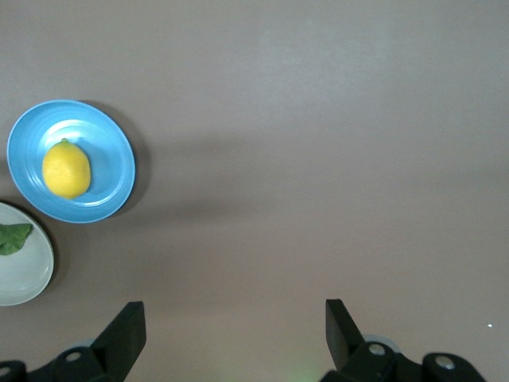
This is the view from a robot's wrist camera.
### From the gripper's perspective, how far above or below its aim is the lemon (millimeters)?
up by 66 mm

### How far should you strafe to line up with the lemon (millimeters)?
left by 266 mm

### How much does the wrist need to advance for the fingertips to be even with the lemon (millimeters)?
298 mm

